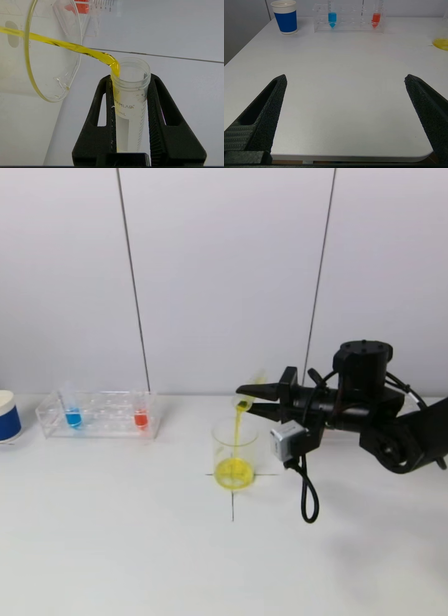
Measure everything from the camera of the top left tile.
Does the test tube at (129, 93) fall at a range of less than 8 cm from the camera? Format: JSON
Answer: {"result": false}
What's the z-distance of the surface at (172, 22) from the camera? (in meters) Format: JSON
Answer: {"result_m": 0.480}
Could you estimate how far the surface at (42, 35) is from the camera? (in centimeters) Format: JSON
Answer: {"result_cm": 26.1}
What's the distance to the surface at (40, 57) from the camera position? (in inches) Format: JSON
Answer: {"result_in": 10.4}
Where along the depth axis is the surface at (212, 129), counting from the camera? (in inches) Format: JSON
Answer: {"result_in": 13.4}
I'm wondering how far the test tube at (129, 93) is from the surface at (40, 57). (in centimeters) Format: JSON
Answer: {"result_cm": 18.8}
